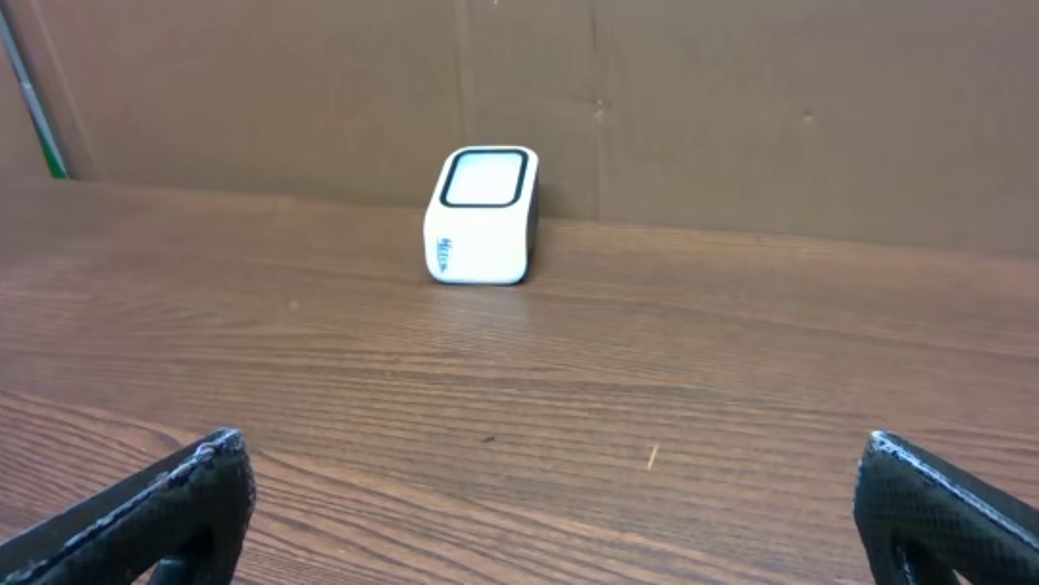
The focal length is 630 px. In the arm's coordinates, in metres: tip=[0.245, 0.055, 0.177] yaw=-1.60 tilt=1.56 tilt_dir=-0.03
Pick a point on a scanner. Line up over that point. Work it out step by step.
Scanner: at (483, 214)
Spot straight below the gripper: below the image
Error right in the image: about -0.065 m
Error up in the image: about 0.415 m
Image right, in the arm's axes = (cos(yaw), sin(yaw)) = (cos(-1.60), sin(-1.60)) = (-0.029, -1.000)
Image up, in the arm's axes = (-sin(yaw), cos(yaw)) = (1.000, -0.029)
Move = error right * image right + error up * image up = -0.065 * (-0.029, -1.000) + 0.415 * (1.000, -0.029) = (0.417, 0.053) m
Goal = tip + move = (0.245, 0.055) + (0.417, 0.053) = (0.662, 0.108) m
Distance to move = sqrt(0.417^2 + 0.053^2) = 0.420 m
Lined up already (within 0.02 m)? 0.420 >= 0.02, so no
